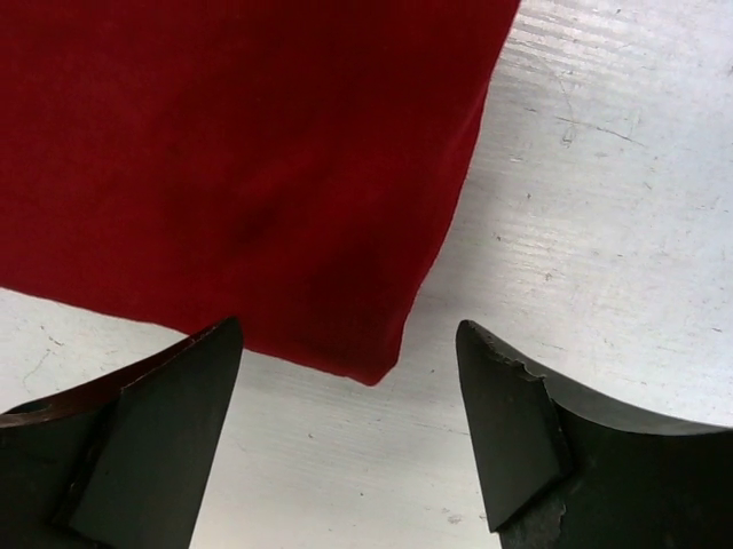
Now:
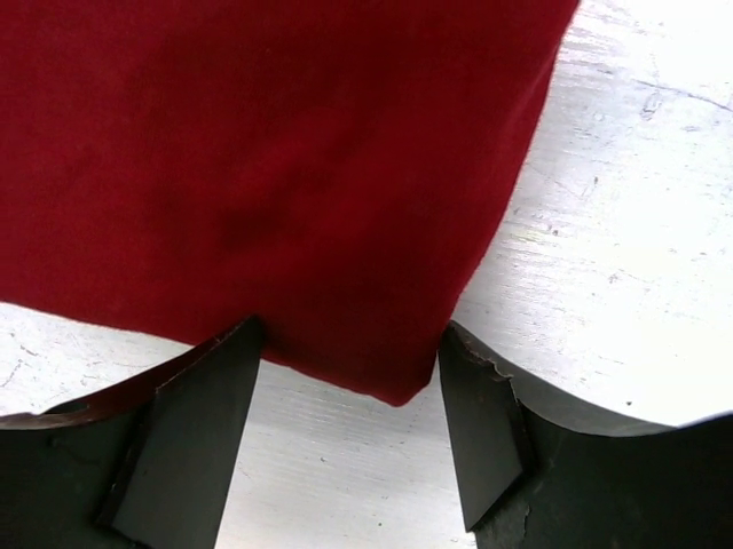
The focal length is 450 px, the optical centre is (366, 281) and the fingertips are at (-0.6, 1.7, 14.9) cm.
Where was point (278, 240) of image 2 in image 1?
[269, 246]
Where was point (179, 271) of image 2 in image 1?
[186, 272]
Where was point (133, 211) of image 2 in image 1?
[150, 223]
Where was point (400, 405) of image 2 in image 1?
[372, 385]
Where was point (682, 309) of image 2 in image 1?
[607, 302]
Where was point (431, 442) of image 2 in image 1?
[403, 418]
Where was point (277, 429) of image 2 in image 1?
[270, 409]
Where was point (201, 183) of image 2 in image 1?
[205, 200]
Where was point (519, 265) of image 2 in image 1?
[470, 265]
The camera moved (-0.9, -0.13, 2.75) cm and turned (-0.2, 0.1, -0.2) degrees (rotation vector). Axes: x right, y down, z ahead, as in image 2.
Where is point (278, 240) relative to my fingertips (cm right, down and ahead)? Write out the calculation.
Same point in image 1: (269, 246)
Lens distortion: small
With the camera's turn undone = (269, 246) rotated by (0.2, -0.1, 0.2) degrees = (268, 244)
Disparity in x = 268 − 278 = -10 px
Pixels from centre = 268 − 366 = -98 px
Depth = (focal length × move right − pixels from centre × move ahead) ÷ disparity = (450 × (-0.9) − (-98) × 2.75) ÷ (-10) = (-405 − (-269.5)) ÷ (-10) = -135.5 ÷ (-10) = 13.6 cm
Right of the camera = (x − centre x) × depth ÷ focal length = (278 − 366) × 13.6 ÷ 450 = -2.7 cm
Down from the camera = (y − centre y) × depth ÷ focal length = (240 − 281) × 13.6 ÷ 450 = -1.2 cm
Offset = (right, down, depth) − fingertips = (-2.7, -1.2, 13.6) − (-0.6, 1.7, 14.9) = (-2.1, -2.9, -1.3) cm
Between the fingers? no
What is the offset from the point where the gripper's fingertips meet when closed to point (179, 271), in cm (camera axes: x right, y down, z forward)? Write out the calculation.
Same point in image 1: (186, 272)
Lens distortion: small
With the camera's turn undone = (186, 272) rotated by (0.2, -0.1, 0.2) degrees = (185, 270)
Disparity in x = 185 − 179 = 6 px, too small to triangulate
Depth ≈ 14.4 cm
Right of the camera = (x − centre x) × depth ÷ focal length = (179 − 366) × 14.4 ÷ 450 = -6.0 cm
Down from the camera = (y − centre y) × depth ÷ focal length = (271 − 281) × 14.4 ÷ 450 = -0.3 cm
Offset = (right, down, depth) − fingertips = (-6.0, -0.3, 14.4) − (-0.6, 1.7, 14.9) = (-5.4, -2.0, -0.5) cm
Between the fingers? no
